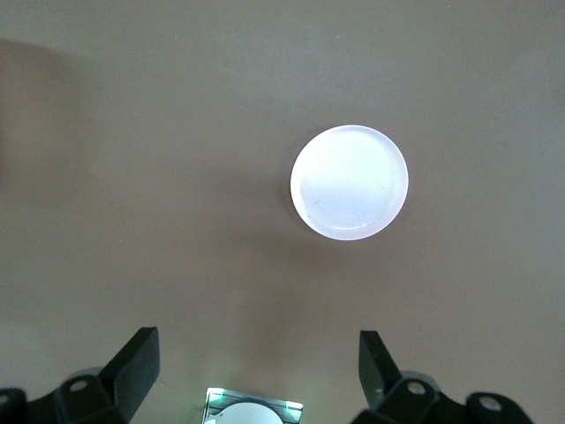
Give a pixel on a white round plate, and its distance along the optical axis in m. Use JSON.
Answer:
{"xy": [349, 181], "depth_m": 0.557}

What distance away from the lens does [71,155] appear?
0.569 m

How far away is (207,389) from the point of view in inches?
27.15

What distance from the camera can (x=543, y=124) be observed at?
1.718 ft

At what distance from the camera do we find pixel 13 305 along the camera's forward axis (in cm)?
65.5

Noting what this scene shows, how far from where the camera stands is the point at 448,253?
0.588 metres

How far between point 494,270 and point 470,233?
0.085 metres

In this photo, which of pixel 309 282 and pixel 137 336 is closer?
pixel 137 336

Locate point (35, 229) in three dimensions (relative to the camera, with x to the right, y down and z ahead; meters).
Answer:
(-0.448, 0.028, 0.609)

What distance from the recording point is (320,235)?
589 millimetres

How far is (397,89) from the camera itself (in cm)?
51.9

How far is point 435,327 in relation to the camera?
0.628m

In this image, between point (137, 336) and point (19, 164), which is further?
point (19, 164)

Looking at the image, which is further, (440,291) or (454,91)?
(440,291)

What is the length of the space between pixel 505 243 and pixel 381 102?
32.2 centimetres

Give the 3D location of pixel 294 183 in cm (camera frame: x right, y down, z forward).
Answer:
(1.6, -4.9, 55.3)

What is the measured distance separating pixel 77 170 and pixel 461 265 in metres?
0.680

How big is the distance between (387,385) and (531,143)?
1.881 ft
